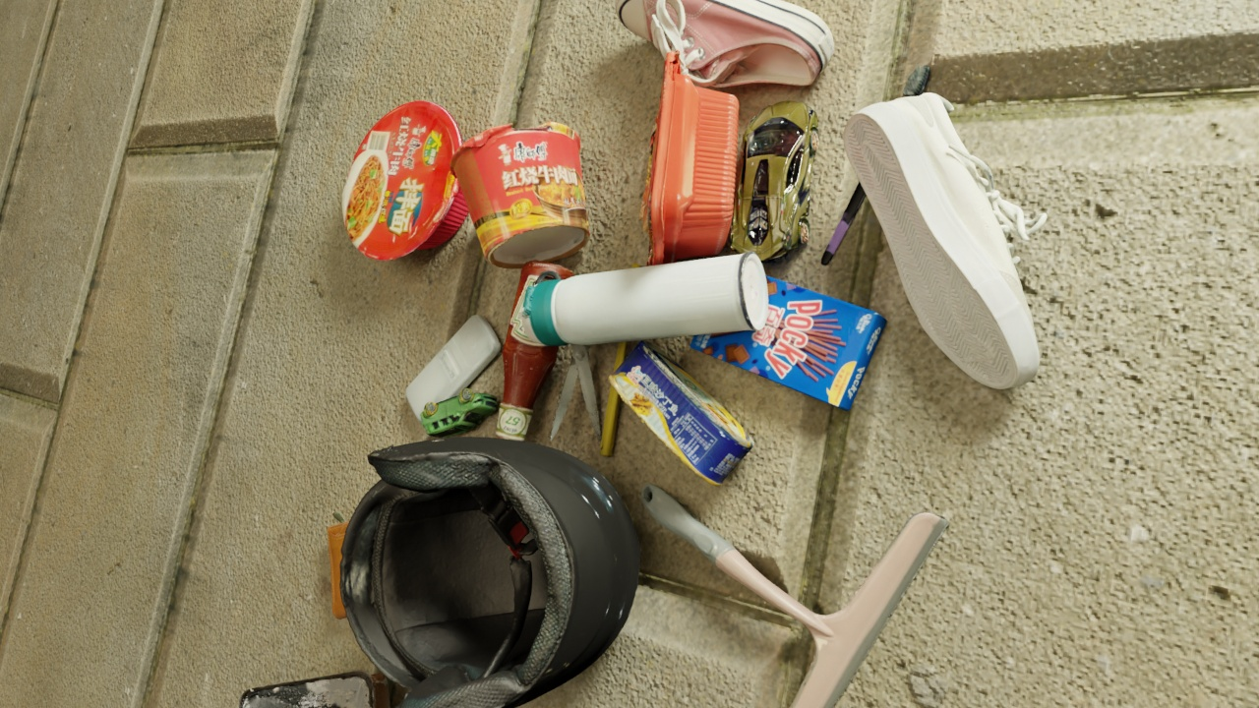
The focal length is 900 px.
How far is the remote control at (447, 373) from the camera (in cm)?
100.3
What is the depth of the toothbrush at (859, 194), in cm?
77.6
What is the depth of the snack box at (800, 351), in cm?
78.6
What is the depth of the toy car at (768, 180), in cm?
81.5
